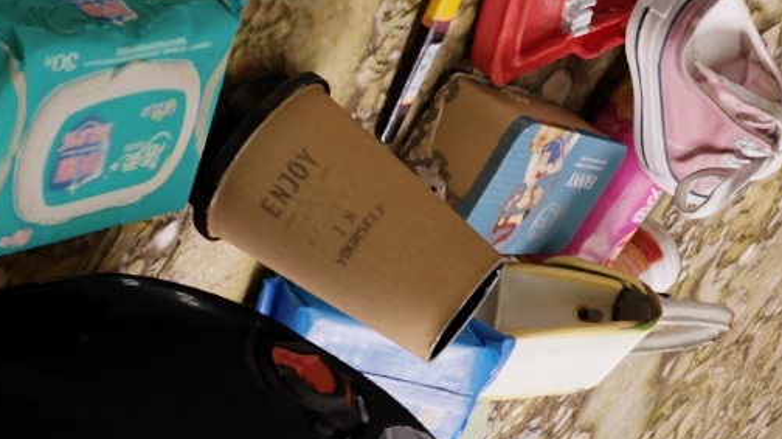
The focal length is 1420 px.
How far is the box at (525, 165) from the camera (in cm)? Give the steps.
Opposite edges: (422, 113), (585, 220)
Real size across the line of sight ≈ 11.7 cm
Apparent size = √((585 - 422)² + (220 - 113)²) = 195 px
Distance = focal length · real size / apparent size = 1420 · 11.7 / 195 = 85.2 cm
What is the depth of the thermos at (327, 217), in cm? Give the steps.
Opposite edges: (213, 127), (493, 285)
Real size across the line of sight ≈ 14.8 cm
Apparent size = √((493 - 213)² + (285 - 127)²) = 322 px
Distance = focal length · real size / apparent size = 1420 · 14.8 / 322 = 65.3 cm
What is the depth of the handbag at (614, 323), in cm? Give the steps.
Opposite edges: (489, 325), (727, 307)
Real size across the line of sight ≈ 15.9 cm
Apparent size = √((727 - 489)² + (325 - 307)²) = 239 px
Distance = focal length · real size / apparent size = 1420 · 15.9 / 239 = 94.5 cm
